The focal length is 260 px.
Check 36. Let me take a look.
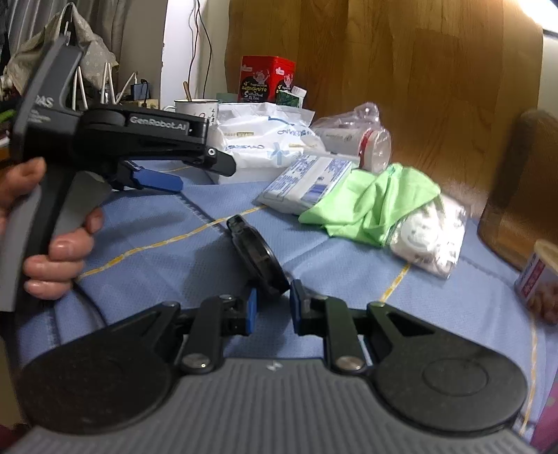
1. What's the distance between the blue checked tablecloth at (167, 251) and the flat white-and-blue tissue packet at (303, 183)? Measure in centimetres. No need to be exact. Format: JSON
{"result_cm": 15}
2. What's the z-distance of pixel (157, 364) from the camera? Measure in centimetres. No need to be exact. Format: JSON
{"result_cm": 5}
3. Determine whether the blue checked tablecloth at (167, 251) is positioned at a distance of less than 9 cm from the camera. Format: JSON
{"result": false}
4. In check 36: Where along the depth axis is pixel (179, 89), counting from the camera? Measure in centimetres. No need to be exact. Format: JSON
{"result_cm": 71}
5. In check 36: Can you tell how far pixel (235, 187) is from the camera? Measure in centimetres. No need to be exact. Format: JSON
{"result_cm": 30}
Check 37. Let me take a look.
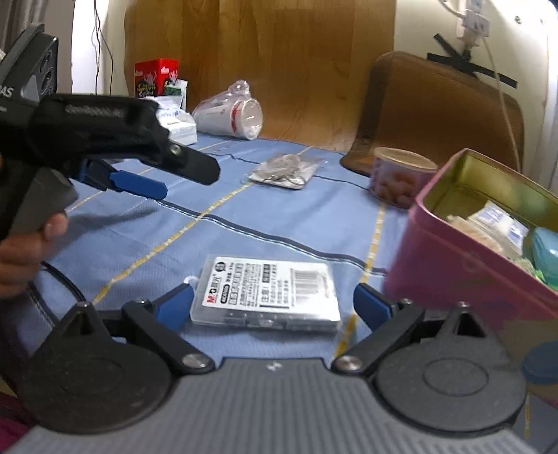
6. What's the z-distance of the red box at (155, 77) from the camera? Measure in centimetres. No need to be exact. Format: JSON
{"result_cm": 49}
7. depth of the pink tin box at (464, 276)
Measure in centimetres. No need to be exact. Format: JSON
{"result_cm": 11}
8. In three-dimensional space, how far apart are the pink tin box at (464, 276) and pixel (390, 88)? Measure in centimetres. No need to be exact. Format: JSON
{"result_cm": 44}
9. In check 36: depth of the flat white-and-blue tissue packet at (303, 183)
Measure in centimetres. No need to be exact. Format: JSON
{"result_cm": 27}
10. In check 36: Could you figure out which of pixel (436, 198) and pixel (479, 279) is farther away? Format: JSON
{"result": "pixel (436, 198)"}
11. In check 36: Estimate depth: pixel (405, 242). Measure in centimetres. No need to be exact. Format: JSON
{"result_cm": 21}
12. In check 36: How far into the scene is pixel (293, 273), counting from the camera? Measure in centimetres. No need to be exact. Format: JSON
{"result_cm": 19}
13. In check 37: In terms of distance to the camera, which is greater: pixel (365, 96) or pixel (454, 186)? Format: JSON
{"result": "pixel (365, 96)"}
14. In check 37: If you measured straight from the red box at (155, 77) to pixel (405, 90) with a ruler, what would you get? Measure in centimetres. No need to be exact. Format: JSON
{"result_cm": 54}
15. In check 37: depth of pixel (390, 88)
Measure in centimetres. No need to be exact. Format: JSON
{"result_cm": 42}
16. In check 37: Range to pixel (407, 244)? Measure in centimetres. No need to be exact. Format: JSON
{"result_cm": 14}
